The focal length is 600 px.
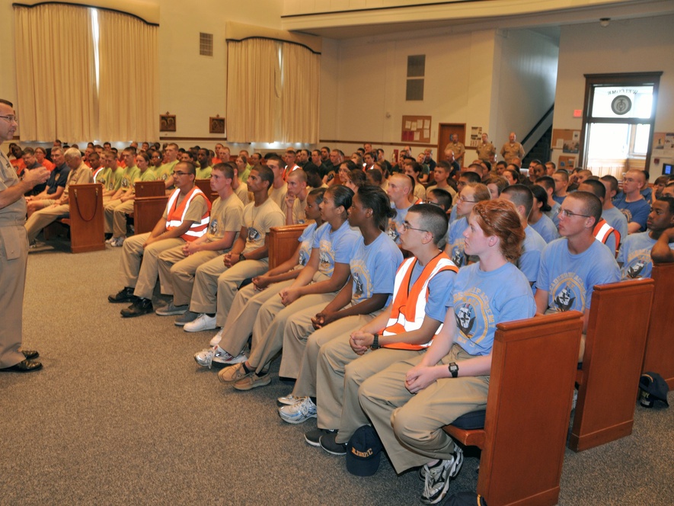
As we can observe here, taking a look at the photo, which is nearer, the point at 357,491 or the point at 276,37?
the point at 357,491

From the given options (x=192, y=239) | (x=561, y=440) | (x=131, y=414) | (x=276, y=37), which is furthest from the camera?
(x=276, y=37)

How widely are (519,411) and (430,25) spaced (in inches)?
586

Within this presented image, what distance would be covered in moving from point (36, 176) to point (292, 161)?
5848 mm

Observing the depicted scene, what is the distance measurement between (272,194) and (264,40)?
11.2 metres

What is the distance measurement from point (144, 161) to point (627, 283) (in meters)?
7.06

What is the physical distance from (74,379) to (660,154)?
44.0ft

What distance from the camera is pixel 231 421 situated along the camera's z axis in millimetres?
3322

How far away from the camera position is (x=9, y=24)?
1240 centimetres

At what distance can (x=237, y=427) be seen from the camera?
3.25 meters

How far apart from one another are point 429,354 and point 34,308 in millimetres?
3946

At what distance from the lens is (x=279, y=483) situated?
275 cm

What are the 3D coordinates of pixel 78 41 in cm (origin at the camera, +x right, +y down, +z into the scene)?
(-580, -474, 1328)

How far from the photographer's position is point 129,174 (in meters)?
8.85

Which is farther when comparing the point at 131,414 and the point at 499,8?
the point at 499,8

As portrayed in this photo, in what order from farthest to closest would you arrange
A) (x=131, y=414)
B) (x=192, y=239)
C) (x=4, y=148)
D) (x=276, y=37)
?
(x=276, y=37)
(x=4, y=148)
(x=192, y=239)
(x=131, y=414)

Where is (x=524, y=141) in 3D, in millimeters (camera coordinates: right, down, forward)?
(5146, -3068, 16624)

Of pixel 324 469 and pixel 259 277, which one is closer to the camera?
pixel 324 469

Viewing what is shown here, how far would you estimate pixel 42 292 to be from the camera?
5.66 meters

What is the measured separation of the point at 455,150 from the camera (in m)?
15.5

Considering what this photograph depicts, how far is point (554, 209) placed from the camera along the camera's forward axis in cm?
560

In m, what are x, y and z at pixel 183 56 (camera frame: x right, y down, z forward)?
(-3.93, -5.01, 15.19)

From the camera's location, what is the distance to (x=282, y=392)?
3.72 metres
